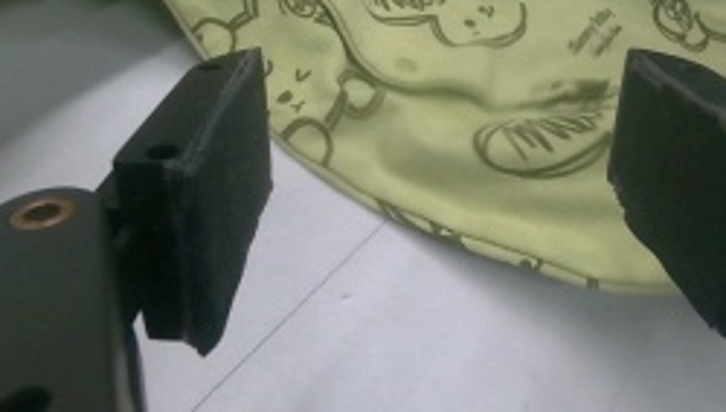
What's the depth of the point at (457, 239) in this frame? 213 mm
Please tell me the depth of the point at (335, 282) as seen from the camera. 201 mm
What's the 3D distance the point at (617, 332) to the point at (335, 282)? 97 mm
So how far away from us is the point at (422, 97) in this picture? 238 mm
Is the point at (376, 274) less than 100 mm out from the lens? Nope
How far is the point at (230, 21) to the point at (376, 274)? 105 mm
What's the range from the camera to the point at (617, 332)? 212 mm
